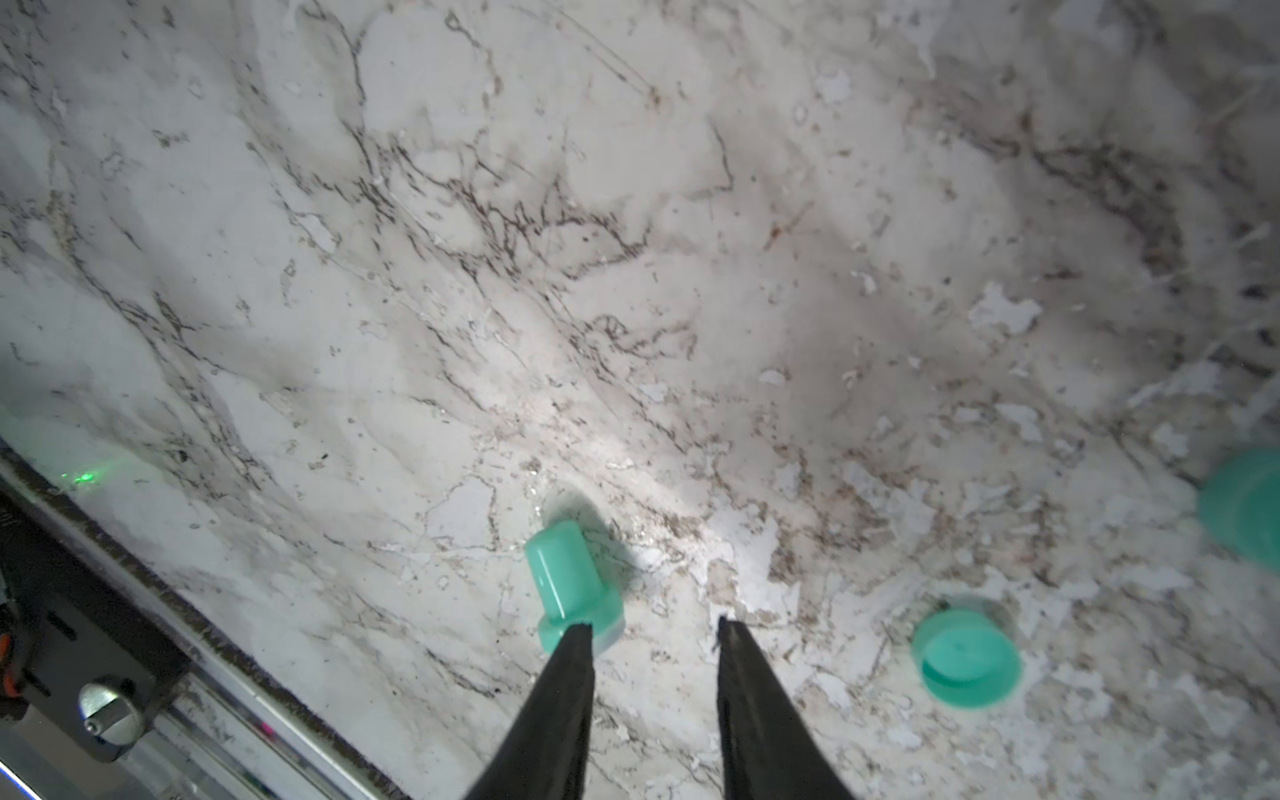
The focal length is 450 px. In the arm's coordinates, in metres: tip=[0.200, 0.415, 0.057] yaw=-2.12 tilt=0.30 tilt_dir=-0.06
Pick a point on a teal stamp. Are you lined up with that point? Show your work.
Teal stamp: pixel (571, 589)
Going straight down, the gripper lands at: (668, 536)
Gap right in the image ≈ -0.027 m
Gap up in the image ≈ -0.008 m
Image right, in the arm's axes = (cos(yaw), sin(yaw)) = (cos(-2.12), sin(-2.12)) = (-0.522, -0.853)
Image up, in the arm's axes = (-sin(yaw), cos(yaw)) = (0.853, -0.522)
Move = gap right * image right + gap up * image up = -0.027 * (-0.522, -0.853) + (-0.008) * (0.853, -0.522) = (0.007, 0.027) m
Goal = tip + move = (0.200, 0.415) + (0.007, 0.027) = (0.207, 0.442) m
Length of the move = sqrt(0.007^2 + 0.027^2) = 0.028 m
Lined up (within 0.02 m)? 0.028 >= 0.02, so no
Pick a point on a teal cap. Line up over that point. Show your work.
Teal cap: pixel (965, 658)
Going straight down, the gripper lands at: (668, 536)
Gap right in the image ≈ 0.088 m
Gap up in the image ≈ -0.026 m
Image right, in the arm's axes = (cos(yaw), sin(yaw)) = (cos(-2.12), sin(-2.12)) = (-0.522, -0.853)
Image up, in the arm's axes = (-sin(yaw), cos(yaw)) = (0.853, -0.522)
Move = gap right * image right + gap up * image up = 0.088 * (-0.522, -0.853) + (-0.026) * (0.853, -0.522) = (-0.068, -0.061) m
Goal = tip + move = (0.200, 0.415) + (-0.068, -0.061) = (0.132, 0.354) m
Length of the move = sqrt((-0.068)^2 + (-0.061)^2) = 0.091 m
Lined up to begin with (within 0.02 m)? 0.091 >= 0.02, so no
